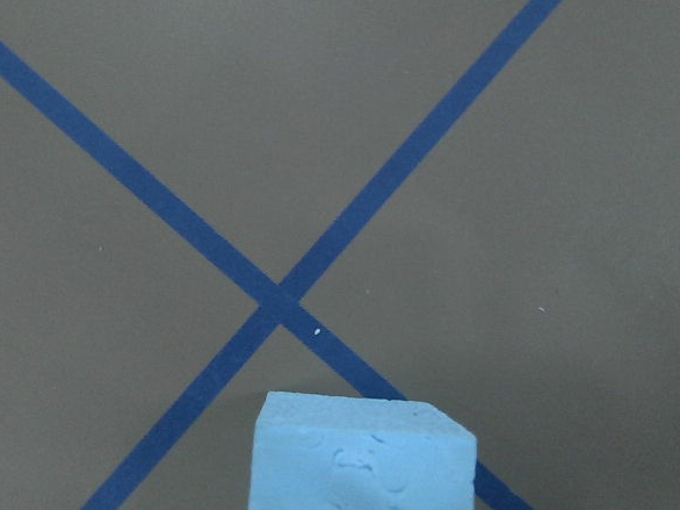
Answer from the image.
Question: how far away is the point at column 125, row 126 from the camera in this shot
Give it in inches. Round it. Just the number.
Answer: 8

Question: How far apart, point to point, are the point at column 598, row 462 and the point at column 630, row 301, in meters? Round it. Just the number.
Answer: 0.06

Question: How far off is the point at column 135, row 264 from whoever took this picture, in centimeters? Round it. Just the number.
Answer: 20

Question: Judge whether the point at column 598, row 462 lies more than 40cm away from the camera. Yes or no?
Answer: No.

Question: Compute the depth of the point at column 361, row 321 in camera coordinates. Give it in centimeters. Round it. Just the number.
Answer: 20

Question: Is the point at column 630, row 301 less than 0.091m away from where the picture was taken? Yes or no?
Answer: No.

